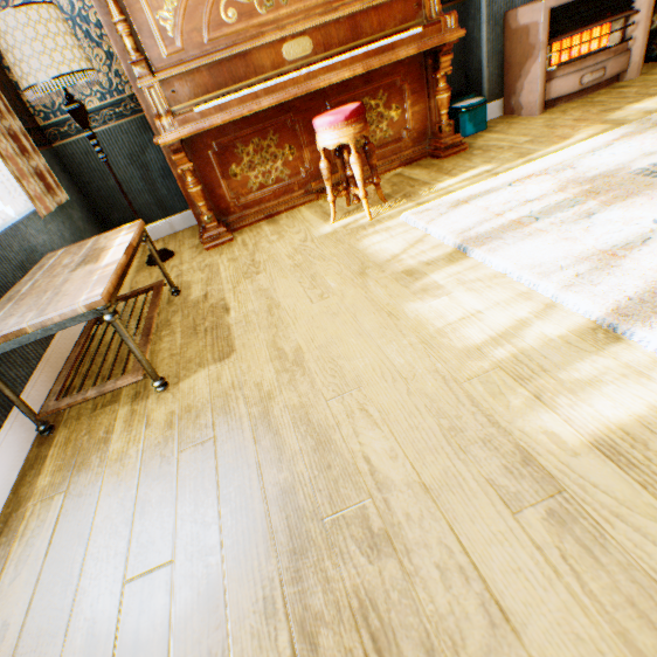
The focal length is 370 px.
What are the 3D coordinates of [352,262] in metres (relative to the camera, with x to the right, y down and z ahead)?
(0.15, -0.41, 2.38)

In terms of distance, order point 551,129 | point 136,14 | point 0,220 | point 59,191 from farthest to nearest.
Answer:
point 551,129 → point 59,191 → point 136,14 → point 0,220

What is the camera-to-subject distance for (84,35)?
3.20 meters

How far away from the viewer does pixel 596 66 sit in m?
3.85

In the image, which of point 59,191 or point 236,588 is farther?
point 59,191

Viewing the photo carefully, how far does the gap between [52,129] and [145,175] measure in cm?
84

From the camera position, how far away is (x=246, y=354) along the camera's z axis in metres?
1.86

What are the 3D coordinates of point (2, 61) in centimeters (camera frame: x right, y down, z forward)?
(-275, -225, 310)

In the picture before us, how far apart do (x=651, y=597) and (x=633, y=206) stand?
1876 millimetres

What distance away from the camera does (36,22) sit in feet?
7.77

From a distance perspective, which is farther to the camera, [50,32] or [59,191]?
[59,191]

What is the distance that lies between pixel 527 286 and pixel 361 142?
252cm

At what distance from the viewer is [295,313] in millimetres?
2054

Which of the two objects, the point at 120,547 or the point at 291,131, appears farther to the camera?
the point at 291,131

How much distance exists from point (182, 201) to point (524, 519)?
416cm

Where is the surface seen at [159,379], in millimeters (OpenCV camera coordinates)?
(-810, 246, 1748)

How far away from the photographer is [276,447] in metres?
1.33

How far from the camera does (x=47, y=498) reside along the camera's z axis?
1.41 meters

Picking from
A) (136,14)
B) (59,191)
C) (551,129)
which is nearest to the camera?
(136,14)

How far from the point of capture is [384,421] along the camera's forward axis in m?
1.31

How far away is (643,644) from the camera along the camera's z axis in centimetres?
73

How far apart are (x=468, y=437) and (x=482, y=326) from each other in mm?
568

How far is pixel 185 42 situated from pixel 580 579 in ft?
12.0
